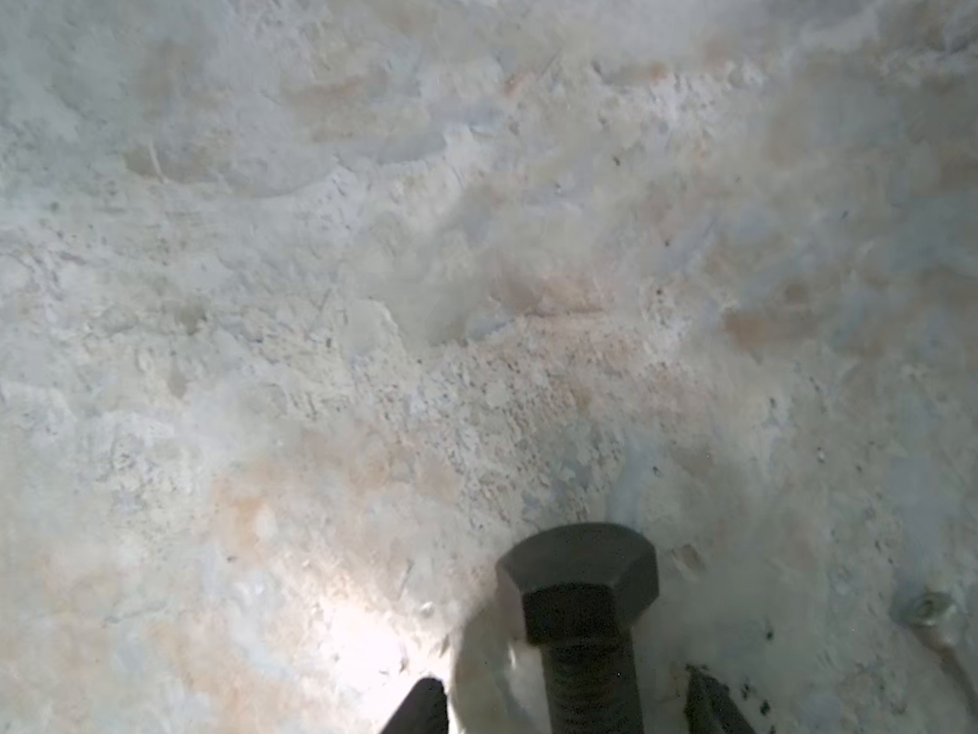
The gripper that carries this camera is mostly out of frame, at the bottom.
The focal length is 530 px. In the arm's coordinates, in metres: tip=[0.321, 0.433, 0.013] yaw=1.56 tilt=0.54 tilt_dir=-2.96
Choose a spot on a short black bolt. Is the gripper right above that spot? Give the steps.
Short black bolt: at (590, 661)
Going straight down, the gripper lands at: (551, 709)
Gap right in the image ~ 0.007 m
Gap up in the image ~ 0.012 m
Image right, in the arm's axes = (cos(yaw), sin(yaw)) = (cos(1.56), sin(1.56)) = (0.011, 1.000)
Image up, in the arm's axes = (-sin(yaw), cos(yaw)) = (-1.000, 0.011)
Move = gap right * image right + gap up * image up = 0.007 * (0.011, 1.000) + 0.012 * (-1.000, 0.011) = (-0.012, 0.007) m
Goal = tip + move = (0.321, 0.433) + (-0.012, 0.007) = (0.309, 0.440) m
Distance to move = sqrt((-0.012)**2 + 0.007**2) = 0.014 m
Lined up (within 0.02 m)? 0.014 < 0.02, so yes
